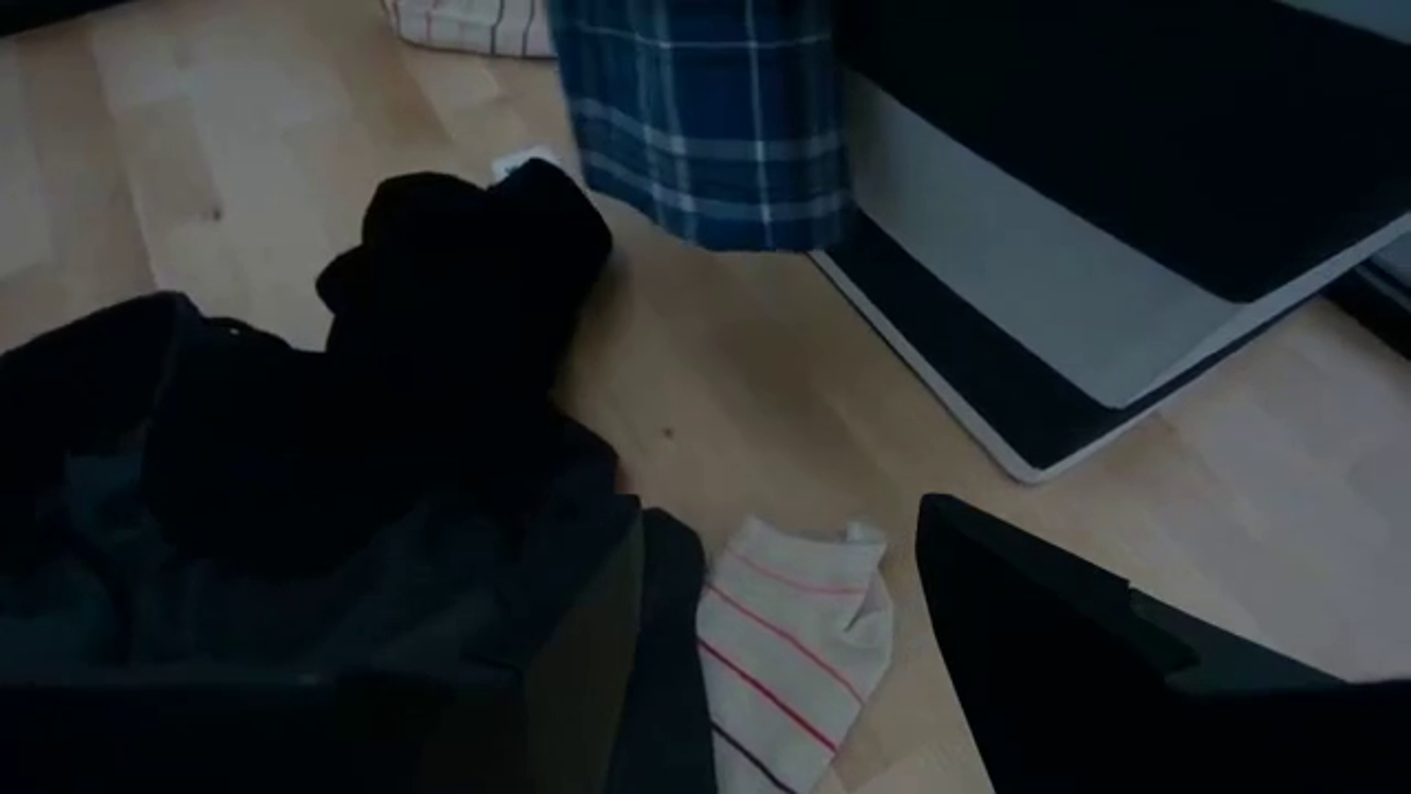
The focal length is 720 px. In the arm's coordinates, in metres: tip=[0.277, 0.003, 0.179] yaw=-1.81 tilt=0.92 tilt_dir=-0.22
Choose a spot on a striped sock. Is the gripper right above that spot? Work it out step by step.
Striped sock: at (794, 642)
Where the gripper would land: (755, 712)
Offset right in the image ≈ 0.016 m
Offset up in the image ≈ 0.024 m
Image right, in the arm's axes = (cos(yaw), sin(yaw)) = (cos(-1.81), sin(-1.81)) = (-0.237, -0.972)
Image up, in the arm's axes = (-sin(yaw), cos(yaw)) = (0.972, -0.237)
Move = offset right · image right + offset up · image up = 0.016 · (-0.237, -0.972) + 0.024 · (0.972, -0.237) = (0.020, -0.021) m
Target = tip + move = (0.277, 0.003) + (0.020, -0.021) = (0.297, -0.018) m
Distance to move = √(0.020² + (-0.021)²) = 0.029 m
Lined up (within 0.02 m)? 0.029 ≥ 0.02, so no
